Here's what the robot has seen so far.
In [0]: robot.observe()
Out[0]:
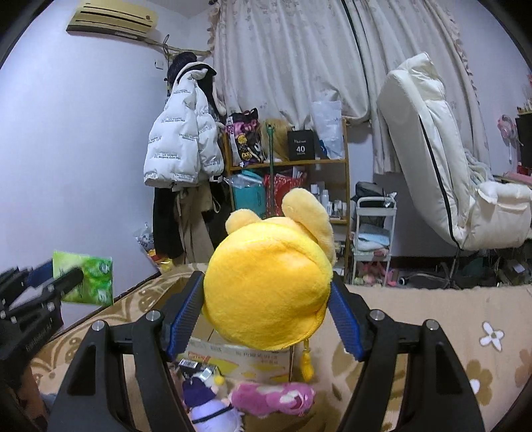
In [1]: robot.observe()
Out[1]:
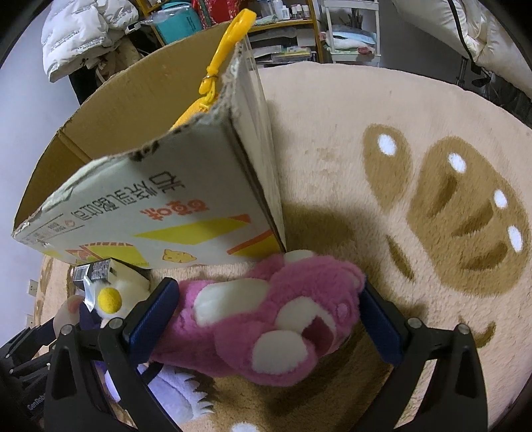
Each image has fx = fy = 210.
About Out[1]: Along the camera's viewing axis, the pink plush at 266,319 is 7 cm out.
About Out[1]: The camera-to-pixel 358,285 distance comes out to 8 cm.
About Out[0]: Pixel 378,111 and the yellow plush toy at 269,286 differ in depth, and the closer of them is the yellow plush toy at 269,286.
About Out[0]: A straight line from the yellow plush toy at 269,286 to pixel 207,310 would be 4 cm long.
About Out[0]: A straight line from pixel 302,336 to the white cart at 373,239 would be 97 cm long.
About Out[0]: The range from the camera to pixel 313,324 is 10 cm.
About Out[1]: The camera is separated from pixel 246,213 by 7 cm.
